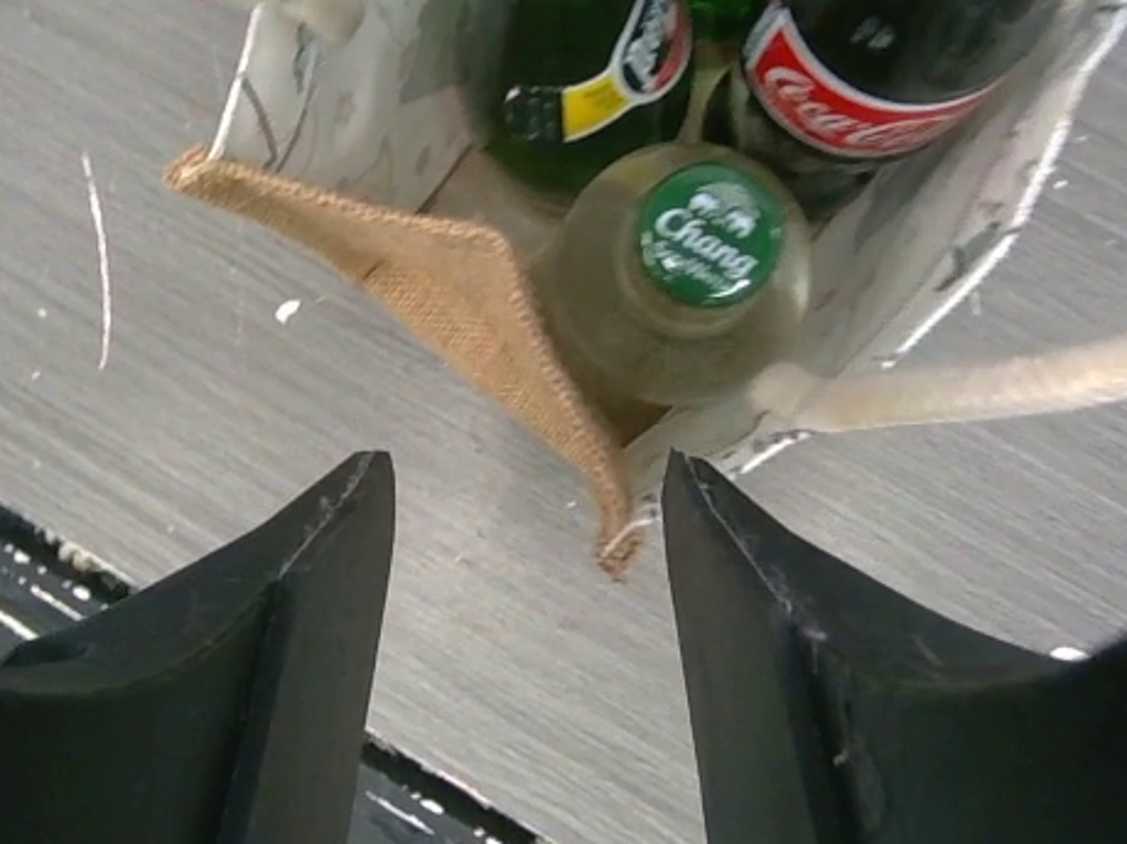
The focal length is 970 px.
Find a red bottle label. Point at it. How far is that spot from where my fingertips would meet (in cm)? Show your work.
Where the fingertips would meet: pixel (525, 473), depth ≈ 14.9 cm
Red bottle label: pixel (850, 123), depth ≈ 21.1 cm
Forward = object depth - fingertip depth = 21.1 - 14.9 = 6.2 cm
Right of the fingertips ≈ 7.1 cm
Down from the fingertips ≈ -6.9 cm
Straight-line distance = sqrt(forward^2 + right^2 + down^2) = sqrt(6.2^2 + 7.1^2 + (-6.9)^2) = 11.7 cm
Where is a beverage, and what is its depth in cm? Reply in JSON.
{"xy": [676, 271], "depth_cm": 17.6}
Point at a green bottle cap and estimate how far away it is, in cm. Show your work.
Pixel: (713, 224)
Opposite edges: (712, 163), (712, 307)
Apparent size = 307 - 163 = 144 px
Actual size ≈ 2.6 cm
Depth = focal length * actual size / apparent size = 970 * 2.6 / 144 = 17.5 cm
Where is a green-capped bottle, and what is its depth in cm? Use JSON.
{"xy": [588, 82], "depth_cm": 22.3}
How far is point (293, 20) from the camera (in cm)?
20.4
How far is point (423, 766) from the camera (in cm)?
34.5
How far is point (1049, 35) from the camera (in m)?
0.199
